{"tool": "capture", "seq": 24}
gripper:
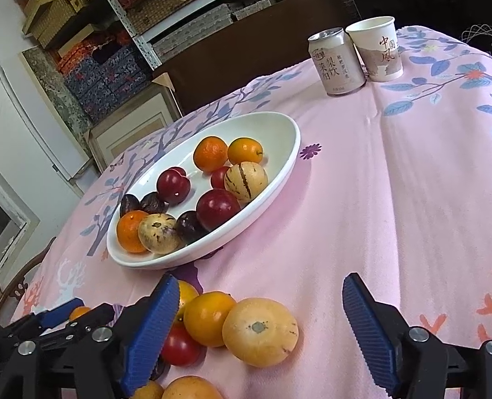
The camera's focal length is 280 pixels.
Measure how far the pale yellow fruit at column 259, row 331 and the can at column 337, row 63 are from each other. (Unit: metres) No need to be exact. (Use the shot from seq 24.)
0.34 m

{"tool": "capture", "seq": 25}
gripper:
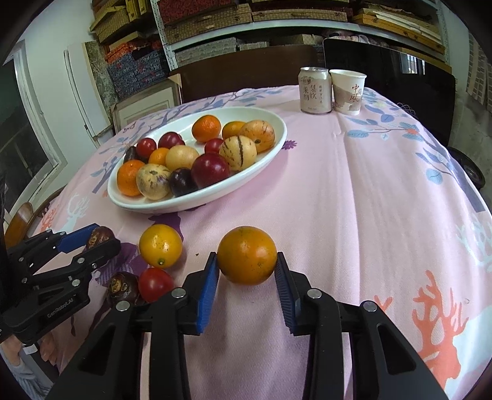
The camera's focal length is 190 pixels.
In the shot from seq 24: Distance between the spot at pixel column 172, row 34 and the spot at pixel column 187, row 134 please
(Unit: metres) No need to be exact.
0.88 m

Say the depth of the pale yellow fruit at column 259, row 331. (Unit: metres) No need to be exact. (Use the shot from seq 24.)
0.14 m

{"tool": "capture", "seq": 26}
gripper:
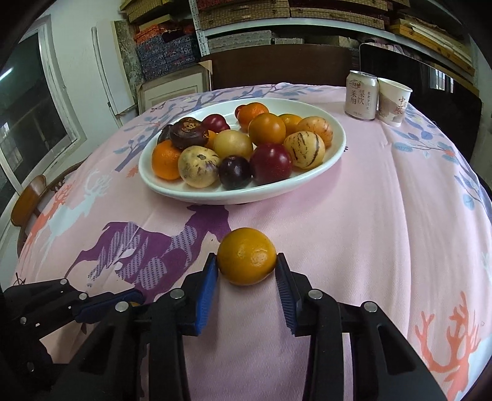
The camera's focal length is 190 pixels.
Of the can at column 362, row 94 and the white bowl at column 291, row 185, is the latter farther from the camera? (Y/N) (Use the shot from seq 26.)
N

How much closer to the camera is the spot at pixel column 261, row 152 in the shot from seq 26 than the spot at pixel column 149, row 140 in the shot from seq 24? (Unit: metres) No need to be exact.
0.52 m

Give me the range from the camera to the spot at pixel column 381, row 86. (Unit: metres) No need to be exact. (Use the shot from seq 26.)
0.22 m

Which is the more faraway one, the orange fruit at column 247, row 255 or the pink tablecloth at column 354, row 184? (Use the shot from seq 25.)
the pink tablecloth

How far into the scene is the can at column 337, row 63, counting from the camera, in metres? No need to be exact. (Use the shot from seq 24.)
0.34 m

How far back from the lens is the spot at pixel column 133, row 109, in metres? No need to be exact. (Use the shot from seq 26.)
1.16 m

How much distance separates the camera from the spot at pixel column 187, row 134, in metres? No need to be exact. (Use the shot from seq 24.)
0.55 m

